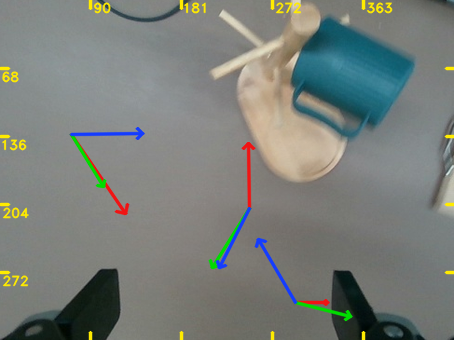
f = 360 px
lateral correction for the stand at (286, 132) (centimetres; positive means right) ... 7.0
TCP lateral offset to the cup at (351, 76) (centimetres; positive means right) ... 10.4
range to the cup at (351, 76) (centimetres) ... 32.7
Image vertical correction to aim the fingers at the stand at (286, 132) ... up
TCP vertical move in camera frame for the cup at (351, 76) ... up
